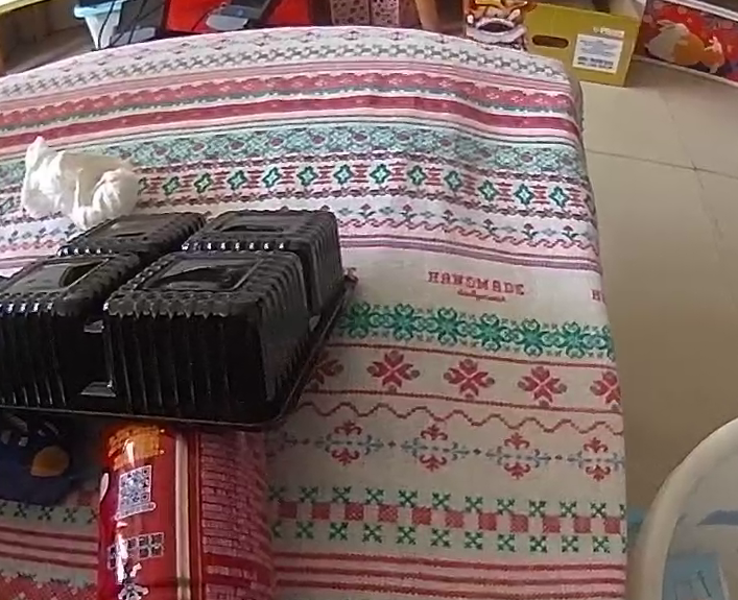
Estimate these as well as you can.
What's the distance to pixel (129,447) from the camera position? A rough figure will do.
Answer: 0.16 m
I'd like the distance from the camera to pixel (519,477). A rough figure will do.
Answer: 0.21 m
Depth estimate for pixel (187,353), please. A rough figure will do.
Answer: 0.16 m
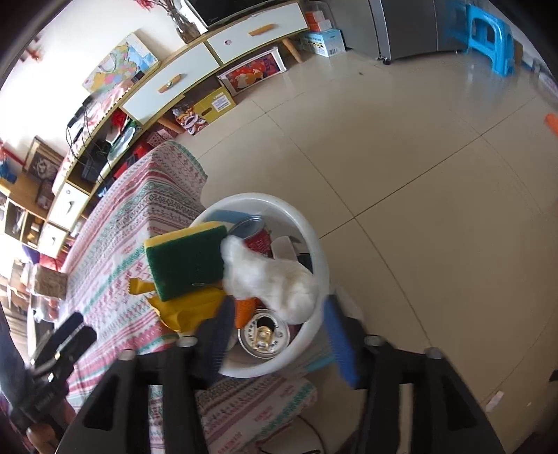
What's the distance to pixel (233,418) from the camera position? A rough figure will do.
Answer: 0.20 m
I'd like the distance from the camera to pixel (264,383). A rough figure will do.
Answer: 0.29 m
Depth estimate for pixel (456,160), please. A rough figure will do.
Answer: 0.42 m
